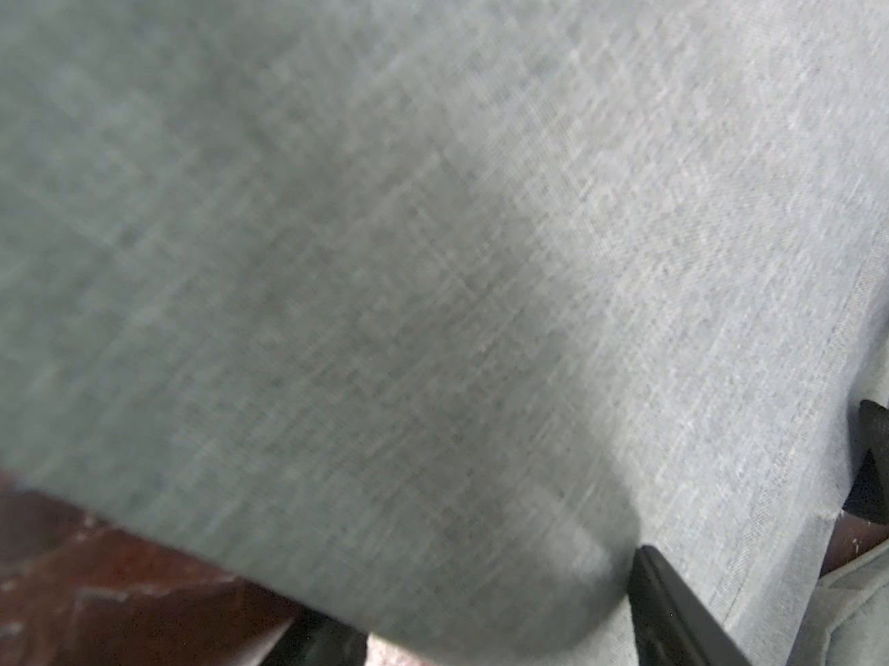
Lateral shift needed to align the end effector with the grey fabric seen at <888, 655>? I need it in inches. 7.8 to the right
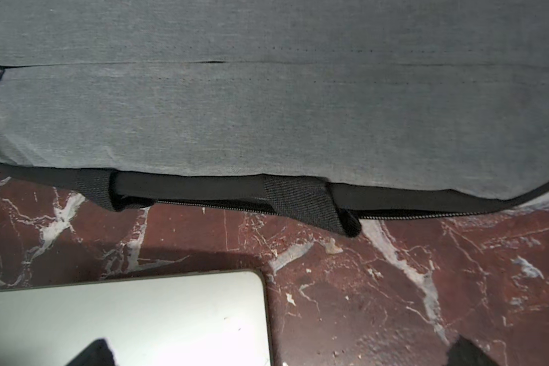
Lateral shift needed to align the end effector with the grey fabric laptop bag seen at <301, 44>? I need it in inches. 0.4 to the right
